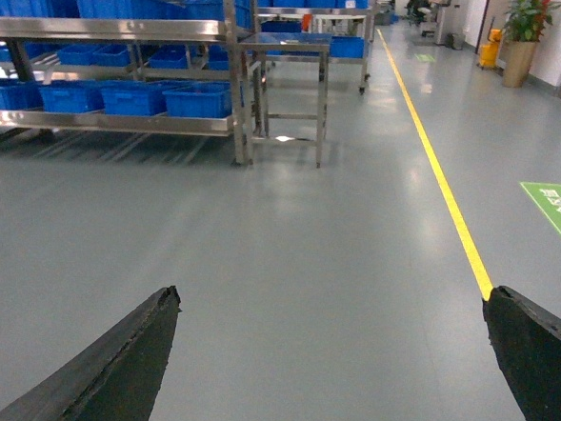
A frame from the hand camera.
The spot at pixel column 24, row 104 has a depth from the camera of 2615 mm.
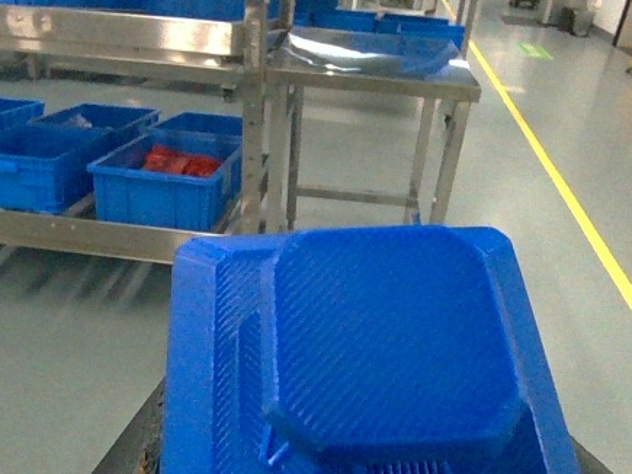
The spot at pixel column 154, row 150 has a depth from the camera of 1970 mm.
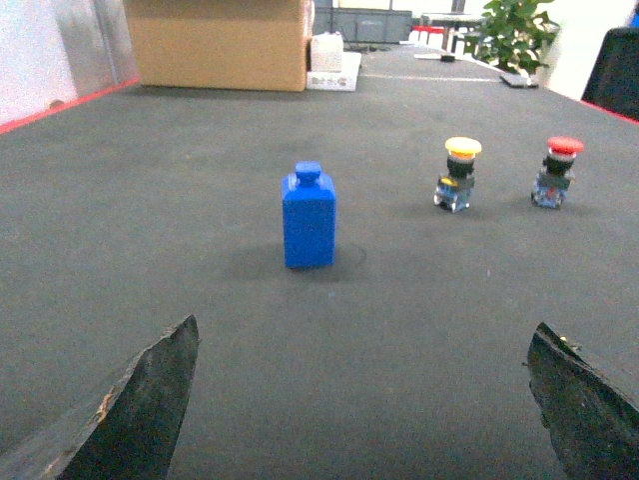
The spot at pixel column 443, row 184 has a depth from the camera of 475 mm.
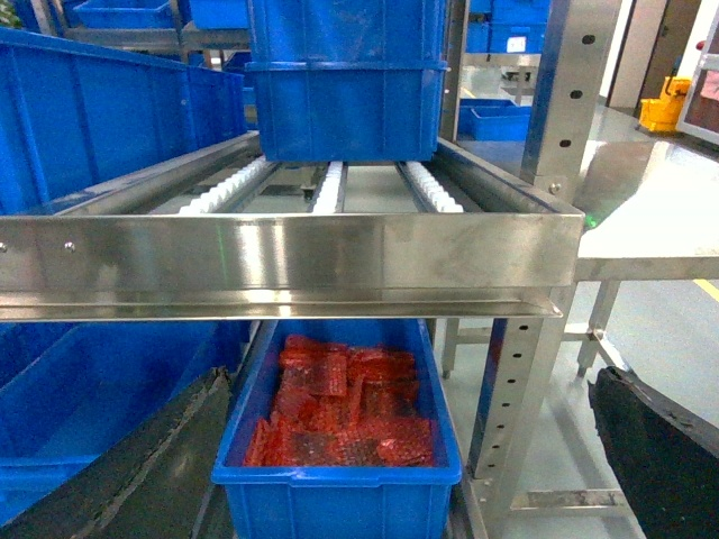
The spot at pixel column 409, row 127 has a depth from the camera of 812 mm.
